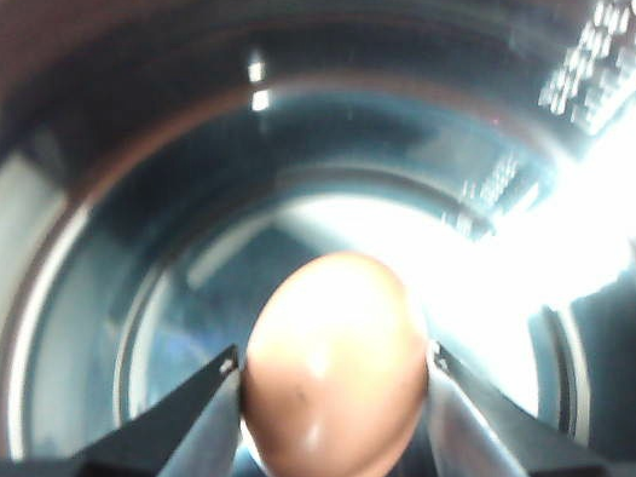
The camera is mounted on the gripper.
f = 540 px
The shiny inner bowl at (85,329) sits 17.2 centimeters from the camera.
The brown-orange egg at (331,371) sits 10.7 centimeters from the camera.
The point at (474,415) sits 10.0 centimeters from the camera.
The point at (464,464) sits 10.7 centimeters from the camera.
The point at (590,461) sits 7.9 centimeters from the camera.
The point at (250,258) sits 19.5 centimeters from the camera.
